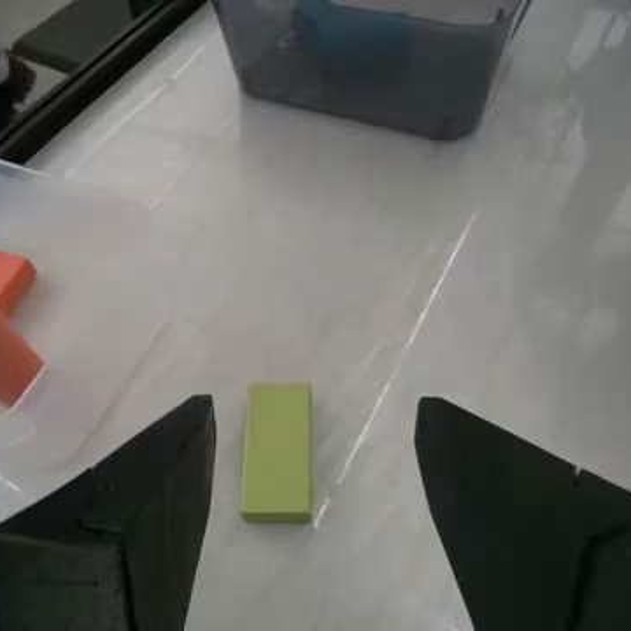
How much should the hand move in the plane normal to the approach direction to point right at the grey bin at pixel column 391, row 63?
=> 0.064 m to the right and 0.084 m up
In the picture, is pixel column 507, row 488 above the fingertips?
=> no
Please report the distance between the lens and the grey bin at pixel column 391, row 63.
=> approximately 0.339 m
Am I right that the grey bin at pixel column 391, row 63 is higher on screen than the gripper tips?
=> yes
